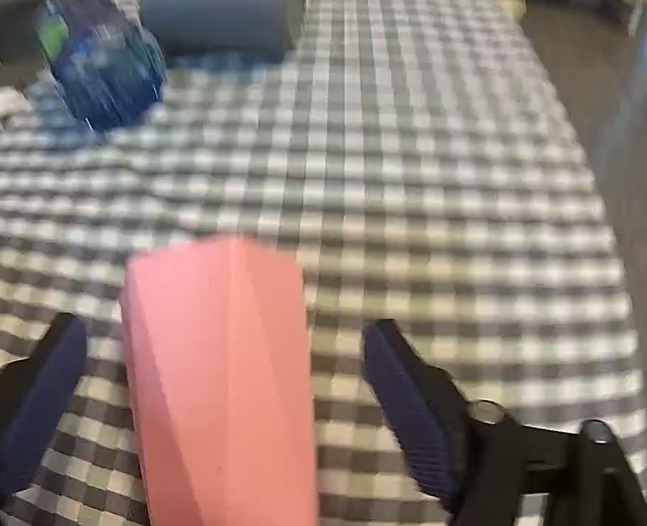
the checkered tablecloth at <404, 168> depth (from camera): 224 mm
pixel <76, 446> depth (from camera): 152 mm
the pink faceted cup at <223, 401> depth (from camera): 113 mm
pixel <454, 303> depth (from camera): 187 mm
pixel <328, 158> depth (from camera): 228 mm
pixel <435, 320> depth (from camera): 183 mm
